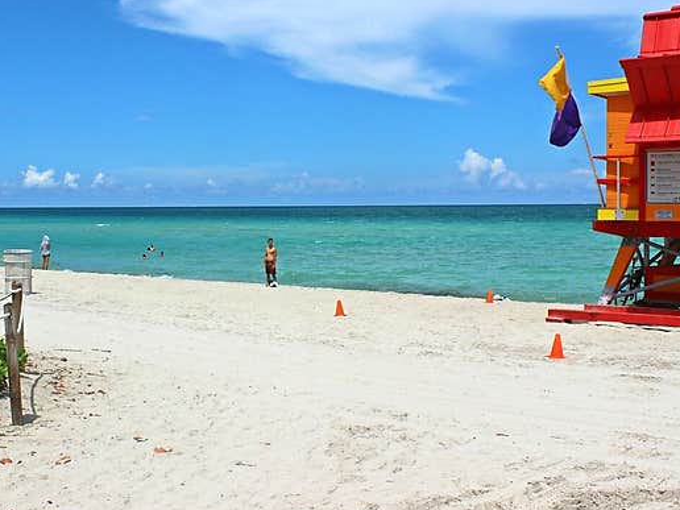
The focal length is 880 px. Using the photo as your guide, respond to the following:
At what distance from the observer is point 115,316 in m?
18.0

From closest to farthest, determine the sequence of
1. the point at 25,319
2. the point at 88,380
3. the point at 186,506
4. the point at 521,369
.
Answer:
1. the point at 186,506
2. the point at 88,380
3. the point at 521,369
4. the point at 25,319

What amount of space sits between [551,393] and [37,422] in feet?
19.8

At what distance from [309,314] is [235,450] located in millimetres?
12264

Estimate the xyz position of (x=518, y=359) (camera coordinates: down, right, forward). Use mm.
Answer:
(1615, 2745, 13924)

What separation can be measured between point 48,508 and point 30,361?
528 cm

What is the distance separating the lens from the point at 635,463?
7565 millimetres

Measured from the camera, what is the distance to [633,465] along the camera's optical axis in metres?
7.46

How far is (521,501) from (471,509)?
42cm

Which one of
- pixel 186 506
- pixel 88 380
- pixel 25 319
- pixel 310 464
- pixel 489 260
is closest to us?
pixel 186 506

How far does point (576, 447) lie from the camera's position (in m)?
8.10

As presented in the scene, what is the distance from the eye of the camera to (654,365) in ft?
43.6

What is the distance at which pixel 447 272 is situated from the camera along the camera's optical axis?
41.8 meters

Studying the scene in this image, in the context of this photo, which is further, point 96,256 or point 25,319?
point 96,256

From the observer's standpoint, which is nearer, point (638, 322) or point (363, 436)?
point (363, 436)

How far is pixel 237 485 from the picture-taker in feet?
22.5

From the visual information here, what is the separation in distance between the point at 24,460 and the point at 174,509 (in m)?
1.74

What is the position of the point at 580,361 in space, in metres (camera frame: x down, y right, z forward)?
(1.61, 3.61, 13.66)

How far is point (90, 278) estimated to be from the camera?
29.0m

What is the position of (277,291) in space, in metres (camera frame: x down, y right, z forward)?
(1.11, -1.89, 26.28)

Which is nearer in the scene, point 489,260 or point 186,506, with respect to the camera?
point 186,506

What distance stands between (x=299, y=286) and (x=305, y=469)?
980 inches

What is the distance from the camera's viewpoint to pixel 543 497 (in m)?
6.61
